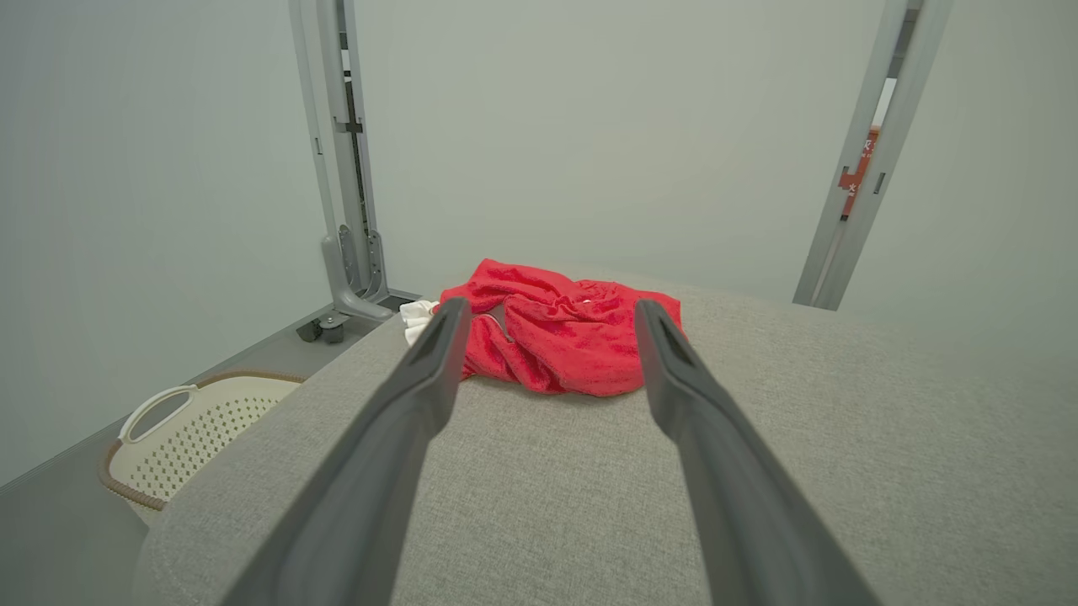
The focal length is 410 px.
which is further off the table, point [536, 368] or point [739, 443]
point [739, 443]
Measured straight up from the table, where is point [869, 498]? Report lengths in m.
0.000
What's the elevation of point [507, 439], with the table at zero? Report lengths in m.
0.000
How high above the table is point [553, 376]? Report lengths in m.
0.021
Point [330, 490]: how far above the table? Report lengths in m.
0.180
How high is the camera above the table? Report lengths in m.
0.233
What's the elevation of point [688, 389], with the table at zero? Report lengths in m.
0.177
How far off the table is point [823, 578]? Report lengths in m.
0.177
